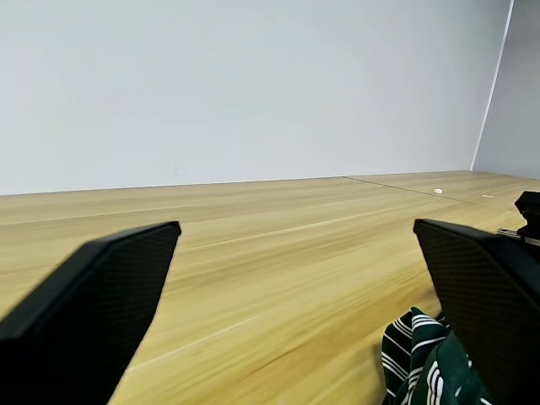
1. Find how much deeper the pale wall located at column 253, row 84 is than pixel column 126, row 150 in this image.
I'd say 11.9 cm.
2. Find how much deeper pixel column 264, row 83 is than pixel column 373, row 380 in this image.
I'd say 60.5 cm.
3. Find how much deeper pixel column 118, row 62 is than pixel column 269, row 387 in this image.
I'd say 40.3 cm.
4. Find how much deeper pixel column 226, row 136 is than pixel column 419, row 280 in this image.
I'd say 43.7 cm.
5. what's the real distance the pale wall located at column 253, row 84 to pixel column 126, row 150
About 42.3 cm.
